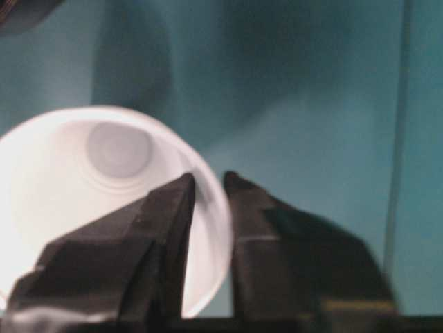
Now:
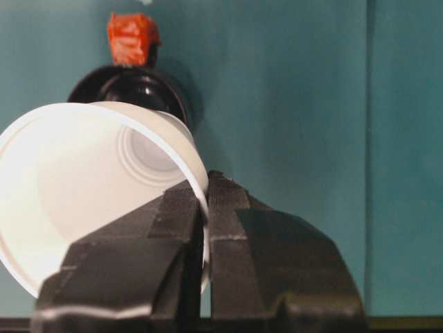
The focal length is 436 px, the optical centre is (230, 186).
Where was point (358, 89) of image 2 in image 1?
out of view
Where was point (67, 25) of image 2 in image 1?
out of view
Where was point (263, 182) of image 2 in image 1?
[224, 52]
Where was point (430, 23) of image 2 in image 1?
out of view
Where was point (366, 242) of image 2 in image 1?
[394, 153]
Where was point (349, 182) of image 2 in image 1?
[372, 50]
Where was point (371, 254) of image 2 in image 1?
[401, 173]
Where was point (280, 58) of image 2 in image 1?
out of view
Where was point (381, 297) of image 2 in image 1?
[410, 237]
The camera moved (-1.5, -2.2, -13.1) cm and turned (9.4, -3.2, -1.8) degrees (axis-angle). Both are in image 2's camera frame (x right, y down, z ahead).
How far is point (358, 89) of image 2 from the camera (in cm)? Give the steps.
In image 1: out of view, so can't triangulate
Estimated depth ≈ 30.0 cm
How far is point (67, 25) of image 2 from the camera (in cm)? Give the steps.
In image 1: out of view, so can't triangulate
Estimated depth ≈ 29.1 cm
